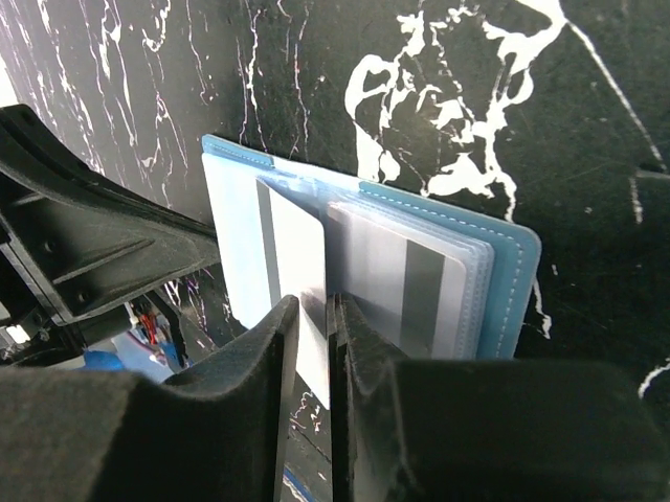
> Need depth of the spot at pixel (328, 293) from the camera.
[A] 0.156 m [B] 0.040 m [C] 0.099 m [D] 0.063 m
A
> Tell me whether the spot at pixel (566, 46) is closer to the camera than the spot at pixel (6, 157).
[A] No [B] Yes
B
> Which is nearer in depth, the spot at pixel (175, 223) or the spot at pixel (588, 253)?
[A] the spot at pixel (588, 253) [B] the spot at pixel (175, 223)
A
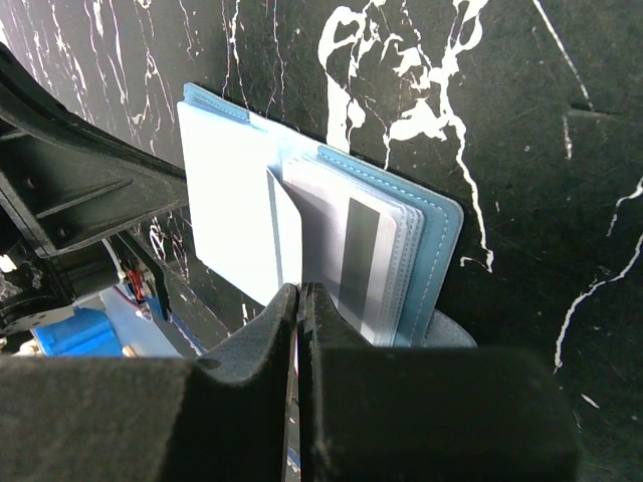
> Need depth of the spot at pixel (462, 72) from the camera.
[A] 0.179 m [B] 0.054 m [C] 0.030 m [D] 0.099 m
D
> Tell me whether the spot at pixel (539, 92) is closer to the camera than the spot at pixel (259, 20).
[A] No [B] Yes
B
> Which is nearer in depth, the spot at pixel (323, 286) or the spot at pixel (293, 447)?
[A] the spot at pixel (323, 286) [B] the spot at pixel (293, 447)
A
